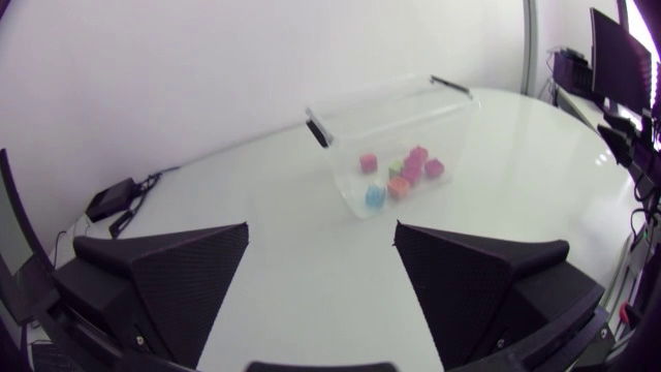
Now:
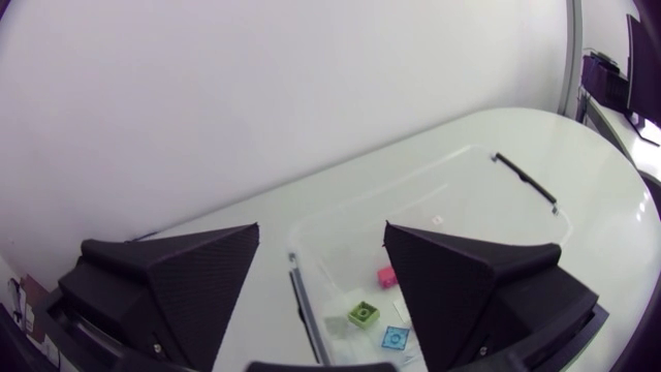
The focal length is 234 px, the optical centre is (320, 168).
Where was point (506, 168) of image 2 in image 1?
[437, 85]
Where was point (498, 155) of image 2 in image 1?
[433, 79]
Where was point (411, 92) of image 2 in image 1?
[389, 69]
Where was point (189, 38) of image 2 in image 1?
[242, 16]
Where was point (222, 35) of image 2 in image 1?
[264, 17]
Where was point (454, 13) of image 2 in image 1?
[424, 14]
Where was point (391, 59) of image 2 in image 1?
[375, 44]
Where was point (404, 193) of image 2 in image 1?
[373, 94]
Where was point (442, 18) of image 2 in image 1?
[413, 17]
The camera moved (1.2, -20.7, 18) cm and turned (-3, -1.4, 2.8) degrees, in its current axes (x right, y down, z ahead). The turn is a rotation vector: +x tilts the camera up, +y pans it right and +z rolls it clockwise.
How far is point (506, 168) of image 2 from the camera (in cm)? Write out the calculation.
Match in image 1: (437, 85)
Lens distortion: too large to triangulate
Depth by eye ≈ 22.4 cm
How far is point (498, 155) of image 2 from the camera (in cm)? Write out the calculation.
Match in image 1: (433, 79)
Lens distortion: too large to triangulate
Depth by eye ≈ 23.7 cm
